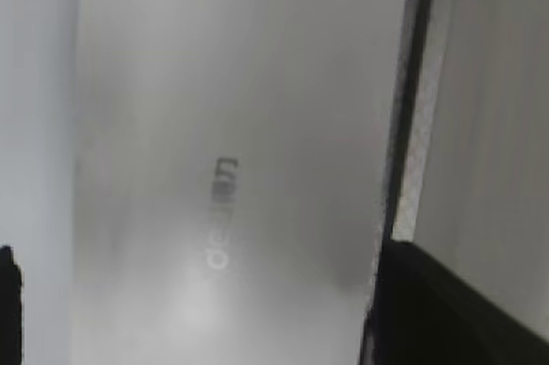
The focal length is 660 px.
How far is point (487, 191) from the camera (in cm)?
16.8
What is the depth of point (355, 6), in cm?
12.8
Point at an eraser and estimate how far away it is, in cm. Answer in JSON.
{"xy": [241, 160], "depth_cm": 13.4}
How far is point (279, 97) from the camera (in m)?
0.131
